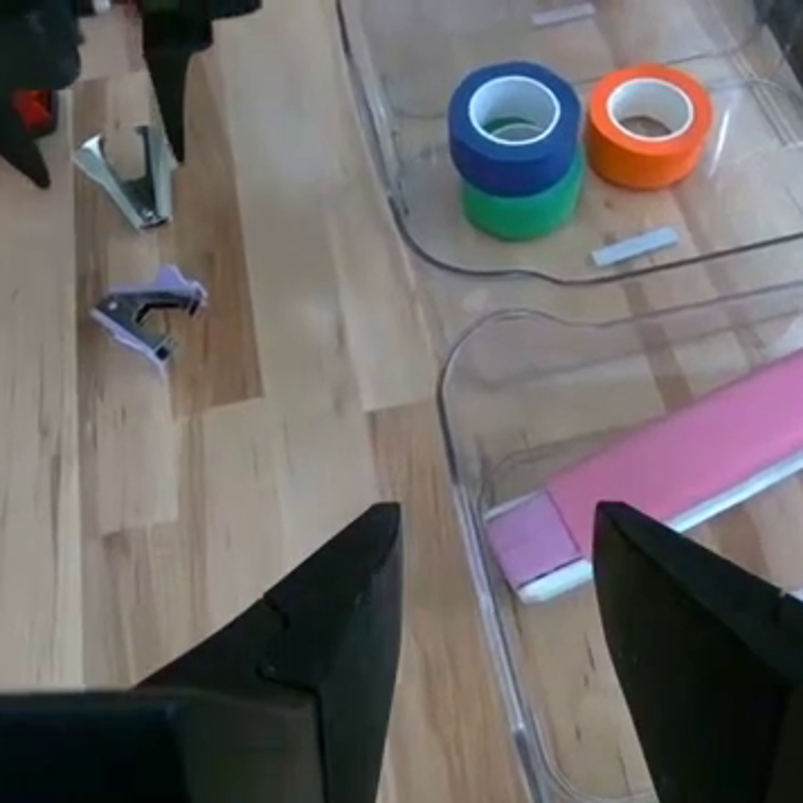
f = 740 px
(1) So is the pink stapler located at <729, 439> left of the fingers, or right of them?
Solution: That's right.
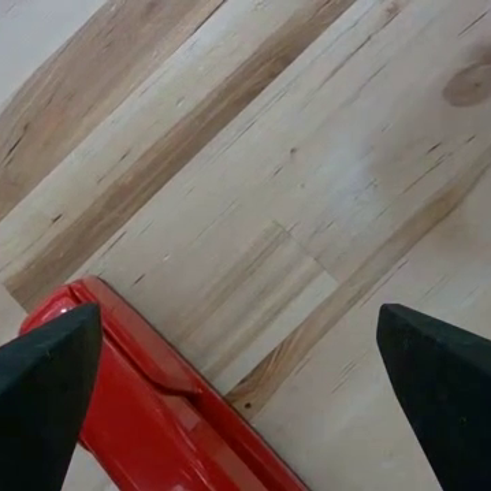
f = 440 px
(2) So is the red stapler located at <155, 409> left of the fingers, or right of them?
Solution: That's left.
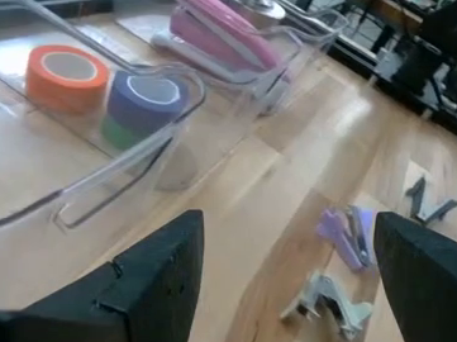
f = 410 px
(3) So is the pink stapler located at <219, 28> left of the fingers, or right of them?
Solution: That's left.
